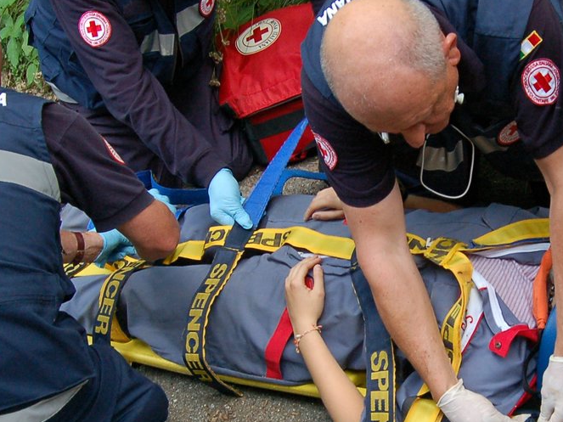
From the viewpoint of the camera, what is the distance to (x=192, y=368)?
289 cm

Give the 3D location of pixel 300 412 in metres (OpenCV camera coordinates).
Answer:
(0.06, 0.62, 2.78)

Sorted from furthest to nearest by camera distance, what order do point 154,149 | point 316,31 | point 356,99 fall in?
point 154,149 > point 316,31 > point 356,99

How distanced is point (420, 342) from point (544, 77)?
0.76 meters

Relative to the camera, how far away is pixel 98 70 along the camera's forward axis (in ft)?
11.9

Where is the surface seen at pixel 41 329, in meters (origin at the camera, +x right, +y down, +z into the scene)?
(-0.57, 0.29, 2.31)

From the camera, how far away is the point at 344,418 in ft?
8.22

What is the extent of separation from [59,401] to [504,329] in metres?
1.16

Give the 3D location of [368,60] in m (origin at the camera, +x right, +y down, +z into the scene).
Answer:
(0.19, -0.33, 2.00)

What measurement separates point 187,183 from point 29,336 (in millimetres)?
1440

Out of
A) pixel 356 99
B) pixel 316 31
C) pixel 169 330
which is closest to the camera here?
pixel 356 99

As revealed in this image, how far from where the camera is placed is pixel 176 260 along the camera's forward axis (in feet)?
10.2

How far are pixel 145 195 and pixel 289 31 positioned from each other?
5.23 feet

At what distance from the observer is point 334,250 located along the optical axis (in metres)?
2.86

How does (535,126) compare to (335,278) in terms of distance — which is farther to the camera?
(335,278)

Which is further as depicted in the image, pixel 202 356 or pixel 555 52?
pixel 202 356

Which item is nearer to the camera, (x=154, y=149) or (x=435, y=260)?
(x=435, y=260)

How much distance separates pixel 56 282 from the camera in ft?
7.86

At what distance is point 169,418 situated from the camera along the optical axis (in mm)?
2915

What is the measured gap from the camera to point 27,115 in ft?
7.90

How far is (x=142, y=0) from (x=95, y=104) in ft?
1.58

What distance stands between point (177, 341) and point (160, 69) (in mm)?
1374

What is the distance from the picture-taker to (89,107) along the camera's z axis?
12.9 ft
